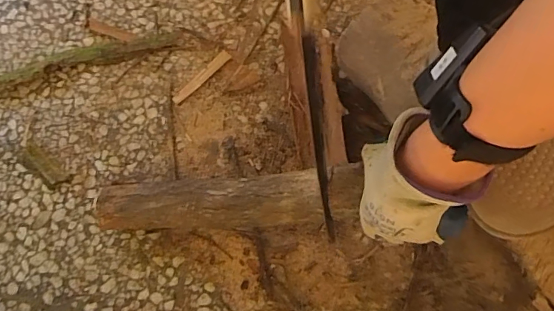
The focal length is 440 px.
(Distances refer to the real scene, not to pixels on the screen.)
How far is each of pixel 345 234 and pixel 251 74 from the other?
26.4cm

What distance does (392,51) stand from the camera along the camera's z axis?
0.489m

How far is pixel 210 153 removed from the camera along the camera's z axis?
60.0 centimetres

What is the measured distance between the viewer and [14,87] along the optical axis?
618mm

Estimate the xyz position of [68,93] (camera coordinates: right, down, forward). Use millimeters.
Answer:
(-297, -89, 626)

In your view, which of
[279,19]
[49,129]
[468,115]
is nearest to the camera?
[468,115]

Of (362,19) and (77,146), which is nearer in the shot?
(362,19)

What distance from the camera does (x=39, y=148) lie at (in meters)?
0.596

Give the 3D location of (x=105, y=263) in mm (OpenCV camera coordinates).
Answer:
(-216, 136, 551)

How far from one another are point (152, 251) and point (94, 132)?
188mm

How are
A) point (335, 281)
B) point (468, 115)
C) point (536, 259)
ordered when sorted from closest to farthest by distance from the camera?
point (468, 115) → point (536, 259) → point (335, 281)

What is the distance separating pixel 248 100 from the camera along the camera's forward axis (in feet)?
2.053

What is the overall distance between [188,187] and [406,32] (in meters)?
0.299

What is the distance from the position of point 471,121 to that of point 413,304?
341 millimetres

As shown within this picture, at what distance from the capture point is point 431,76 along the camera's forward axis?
326 millimetres

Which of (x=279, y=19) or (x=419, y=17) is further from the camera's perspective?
(x=279, y=19)

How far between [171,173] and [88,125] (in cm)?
14.0

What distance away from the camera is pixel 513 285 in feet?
1.412

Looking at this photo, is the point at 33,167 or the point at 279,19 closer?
the point at 33,167

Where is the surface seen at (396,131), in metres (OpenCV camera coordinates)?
(0.091, -0.018, 0.337)

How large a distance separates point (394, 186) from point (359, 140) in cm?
27.9

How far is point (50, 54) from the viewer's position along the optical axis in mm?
641

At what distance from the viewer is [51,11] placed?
0.668 m
